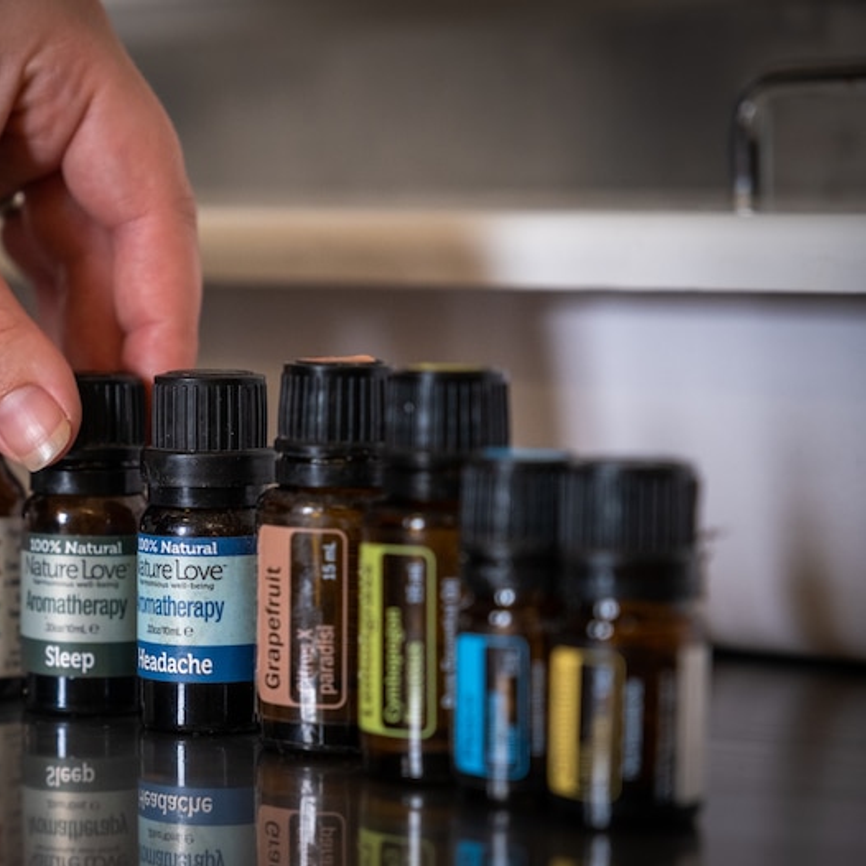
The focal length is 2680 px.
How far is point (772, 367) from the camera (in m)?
0.57
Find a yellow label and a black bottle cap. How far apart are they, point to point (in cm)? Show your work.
Yellow label: at (399, 641), depth ≈ 47.8 cm
Black bottle cap: at (629, 530), depth ≈ 44.3 cm
Offset across the image ≈ 4.0 cm
Depth offset = 47.8 - 44.3 = 3.5 cm
Distance = √(offset across the image² + depth offset²) = √(4.0² + 3.5²) = 5.3 cm
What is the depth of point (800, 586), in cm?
58.6
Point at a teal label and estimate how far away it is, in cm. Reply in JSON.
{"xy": [196, 608], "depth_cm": 50.6}
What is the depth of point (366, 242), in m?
0.61
